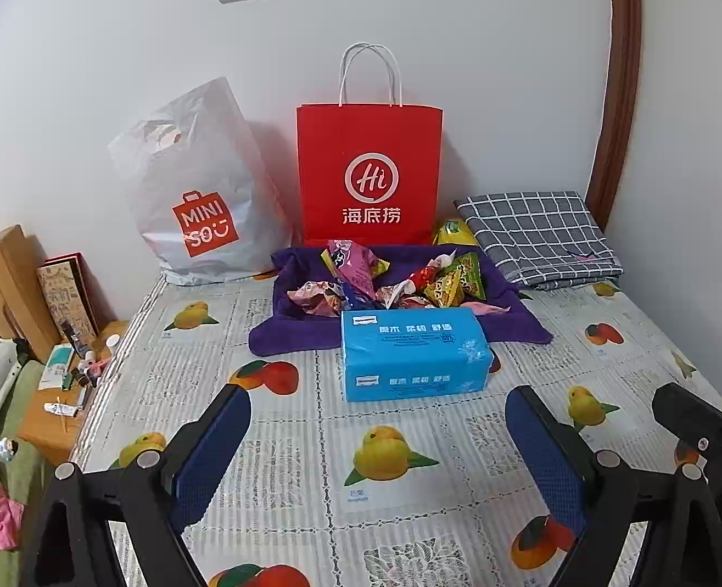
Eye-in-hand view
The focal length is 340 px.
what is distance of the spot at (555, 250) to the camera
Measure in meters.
0.582 metres
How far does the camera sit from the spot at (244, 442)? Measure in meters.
0.298 metres
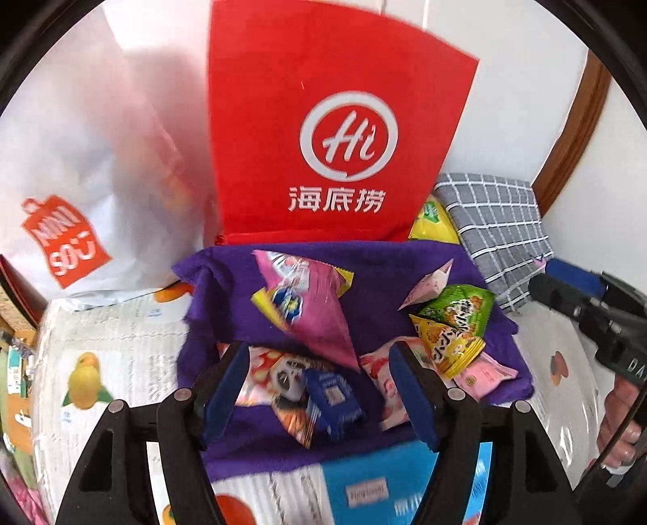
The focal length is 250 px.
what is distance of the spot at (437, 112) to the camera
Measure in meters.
0.166 metres
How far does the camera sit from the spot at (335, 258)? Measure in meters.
0.274 metres
